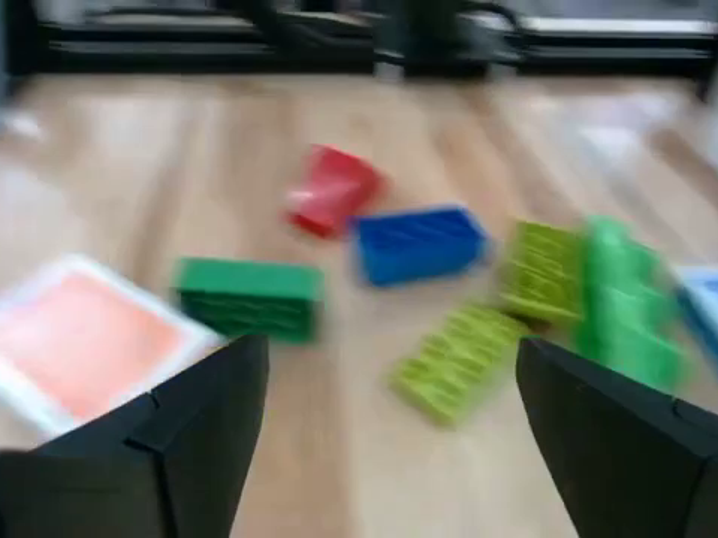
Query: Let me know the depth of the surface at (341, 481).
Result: 18.2cm.
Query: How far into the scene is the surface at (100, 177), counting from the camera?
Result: 31.2cm.
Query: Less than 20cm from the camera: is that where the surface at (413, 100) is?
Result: No.
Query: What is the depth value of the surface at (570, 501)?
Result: 8.7cm.
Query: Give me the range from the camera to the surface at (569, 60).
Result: 47.1cm.
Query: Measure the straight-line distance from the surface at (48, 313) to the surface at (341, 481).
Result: 14.5cm.
